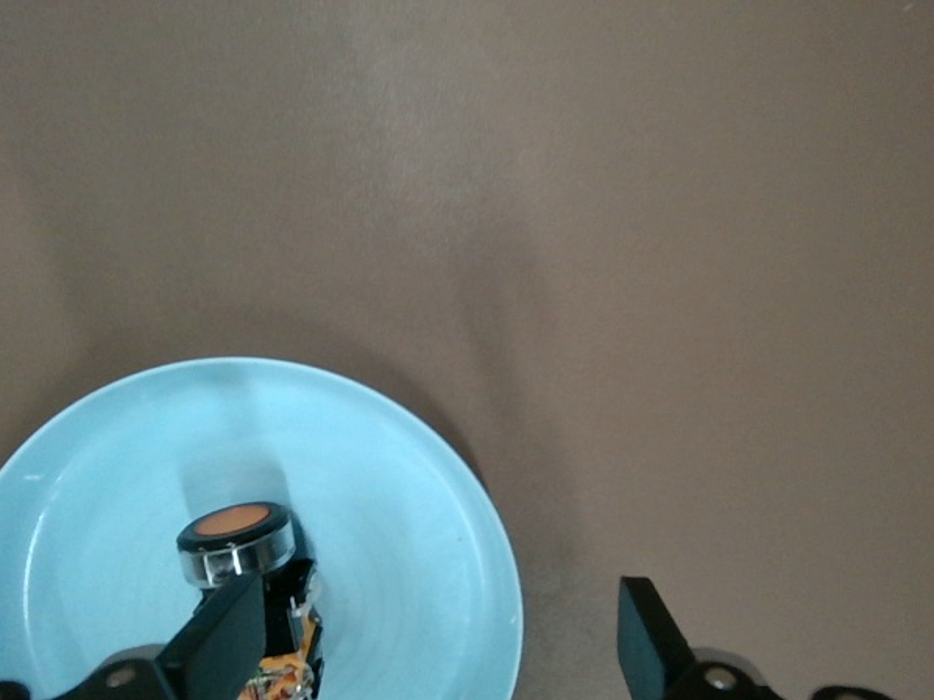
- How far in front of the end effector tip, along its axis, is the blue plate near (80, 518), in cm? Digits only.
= 4.2
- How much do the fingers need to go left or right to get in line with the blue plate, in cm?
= left by 12.6
